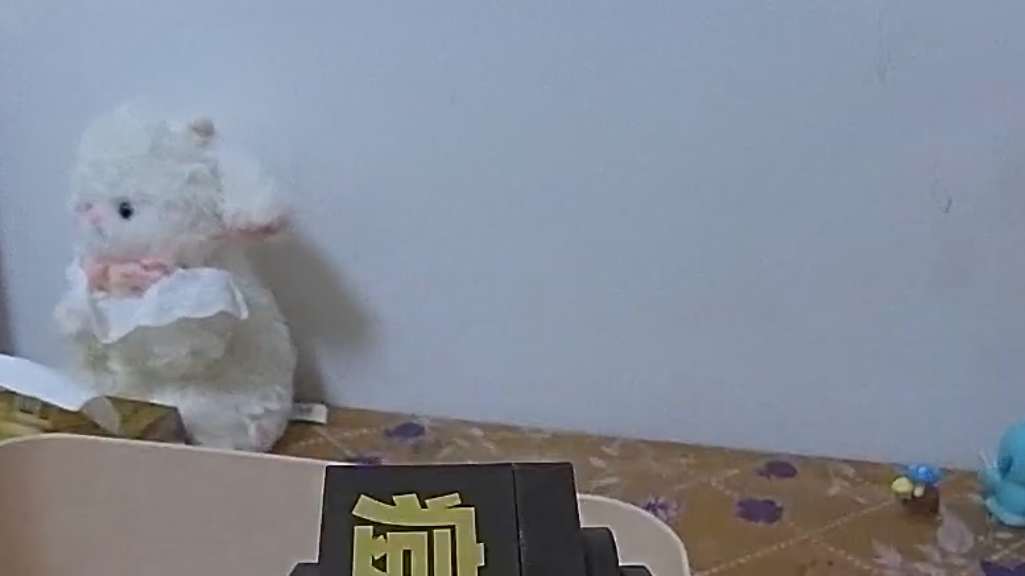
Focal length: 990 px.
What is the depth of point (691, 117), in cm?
58.6
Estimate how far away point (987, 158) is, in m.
0.550
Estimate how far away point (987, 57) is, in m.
0.527
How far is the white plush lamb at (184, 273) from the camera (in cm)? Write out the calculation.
Physical size ~ 17.7 cm
Endpoints: (168, 403), (205, 118)
Apparent size = sqrt((205 - 168)**2 + (403 - 118)**2) = 287 px
Depth = focal length * physical size / apparent size = 990 * 17.7 / 287 = 61.1 cm
